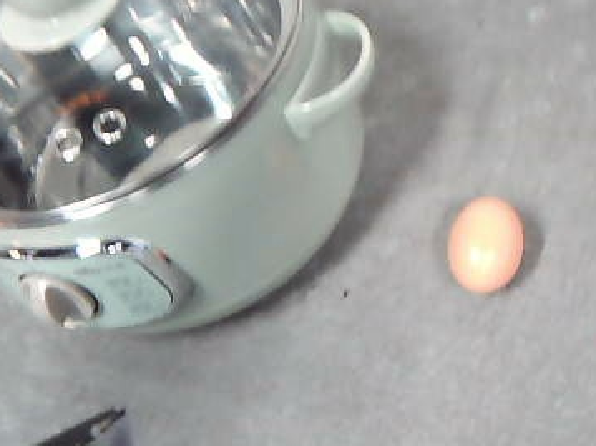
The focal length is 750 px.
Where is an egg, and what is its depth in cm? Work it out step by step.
Position in the image: (485, 244)
Edge pixels: (485, 196), (485, 292)
Apparent size = 292 - 196 = 96 px
True size: about 5.6 cm
Depth = focal length * true size / apparent size = 750 * 5.6 / 96 = 43.8 cm
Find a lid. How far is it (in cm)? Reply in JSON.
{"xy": [43, 111], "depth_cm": 45.5}
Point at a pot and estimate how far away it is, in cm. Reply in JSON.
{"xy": [128, 120], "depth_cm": 48.8}
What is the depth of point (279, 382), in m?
0.435
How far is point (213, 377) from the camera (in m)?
0.446
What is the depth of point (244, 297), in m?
0.427
